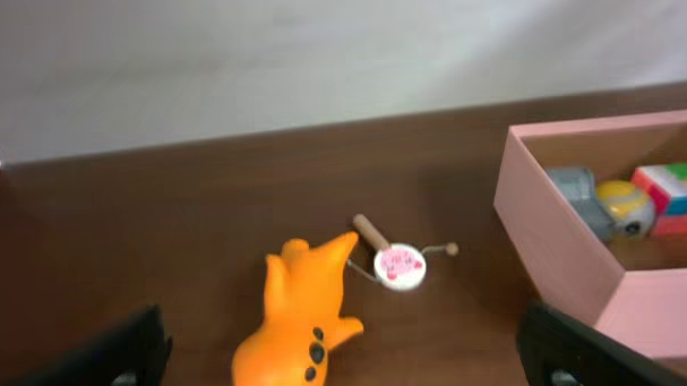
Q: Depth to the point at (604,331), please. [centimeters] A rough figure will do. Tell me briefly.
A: 25 centimeters from the camera.
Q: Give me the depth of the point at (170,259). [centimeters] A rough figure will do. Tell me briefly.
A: It's roughly 41 centimeters from the lens.
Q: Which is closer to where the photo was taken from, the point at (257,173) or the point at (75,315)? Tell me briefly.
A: Closer: the point at (75,315)
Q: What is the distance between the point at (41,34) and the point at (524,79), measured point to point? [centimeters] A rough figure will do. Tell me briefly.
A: ~74 centimeters
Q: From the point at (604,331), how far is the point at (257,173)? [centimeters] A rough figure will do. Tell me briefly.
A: I get 43 centimeters.
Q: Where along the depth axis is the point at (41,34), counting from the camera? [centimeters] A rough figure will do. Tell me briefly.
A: The point at (41,34) sits about 52 centimeters away.
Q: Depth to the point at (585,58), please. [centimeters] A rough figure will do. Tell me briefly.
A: 59 centimeters.
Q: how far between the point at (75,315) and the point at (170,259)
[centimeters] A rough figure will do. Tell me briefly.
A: The distance is about 10 centimeters.
